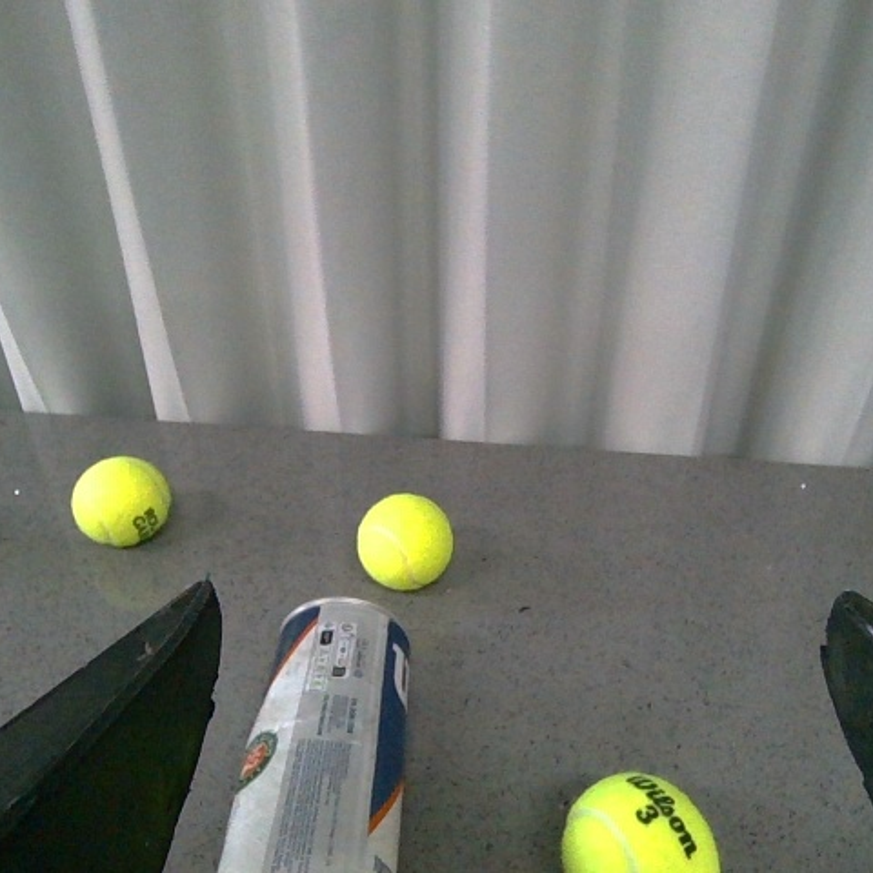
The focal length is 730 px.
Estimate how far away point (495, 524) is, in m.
0.598
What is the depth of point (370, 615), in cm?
40.8
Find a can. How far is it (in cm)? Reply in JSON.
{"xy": [319, 790], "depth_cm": 31.3}
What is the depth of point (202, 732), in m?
0.095
